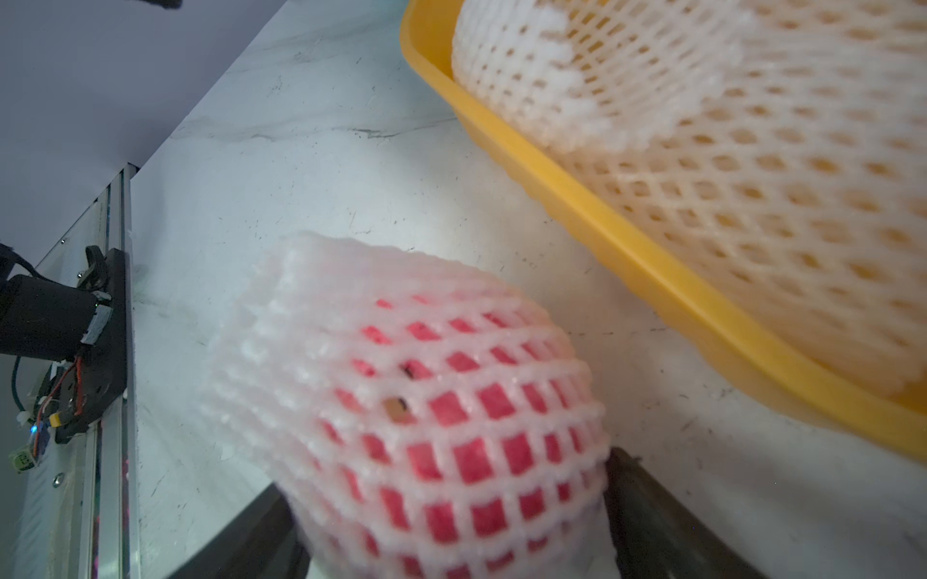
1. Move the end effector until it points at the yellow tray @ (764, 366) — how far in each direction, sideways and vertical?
Go 5.3 cm to the right and 5.0 cm up.
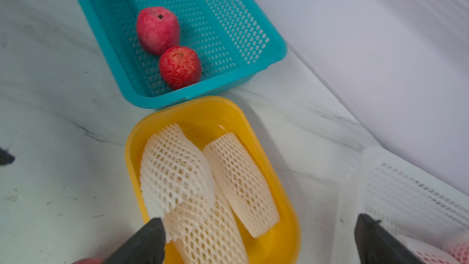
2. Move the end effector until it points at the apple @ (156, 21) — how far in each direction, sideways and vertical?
Go 17.0 cm to the left and 6.5 cm up.
